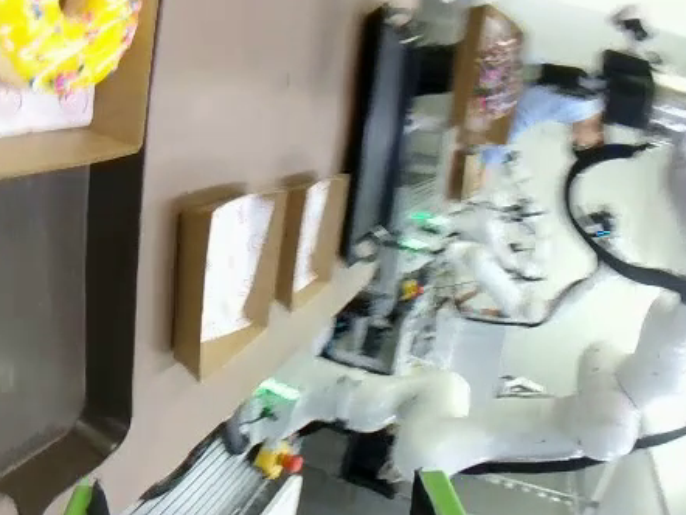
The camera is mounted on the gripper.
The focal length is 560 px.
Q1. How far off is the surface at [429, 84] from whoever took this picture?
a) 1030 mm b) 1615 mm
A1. a)

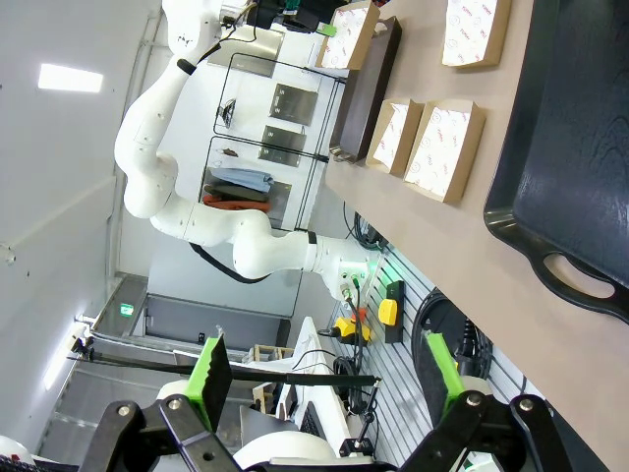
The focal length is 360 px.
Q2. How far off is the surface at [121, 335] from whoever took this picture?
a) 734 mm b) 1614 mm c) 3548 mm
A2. c)

